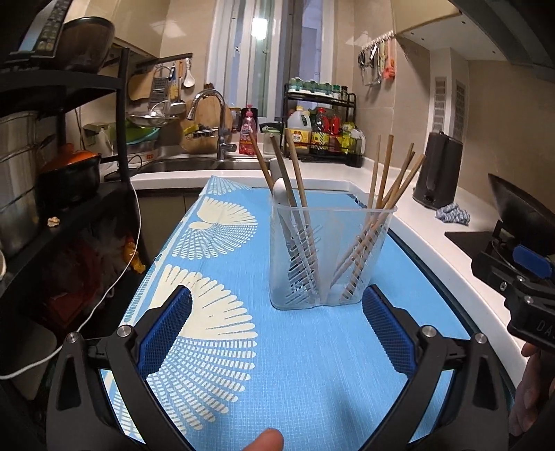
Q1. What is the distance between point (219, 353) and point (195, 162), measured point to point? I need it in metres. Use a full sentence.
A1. From point (219, 353) to point (195, 162) it is 1.038 metres.

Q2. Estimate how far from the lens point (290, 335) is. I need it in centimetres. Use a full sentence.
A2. In this image, the depth of point (290, 335) is roughly 24.0 centimetres.

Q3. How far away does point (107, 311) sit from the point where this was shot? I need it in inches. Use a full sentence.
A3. The z-distance from the camera to point (107, 311) is 20.2 inches.

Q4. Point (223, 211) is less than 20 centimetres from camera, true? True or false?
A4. False

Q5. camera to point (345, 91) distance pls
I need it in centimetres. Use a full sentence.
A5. From the viewpoint of this photo, point (345, 91) is 100.1 centimetres away.

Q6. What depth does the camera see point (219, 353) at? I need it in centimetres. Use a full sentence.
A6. The camera is separated from point (219, 353) by 20.7 centimetres.

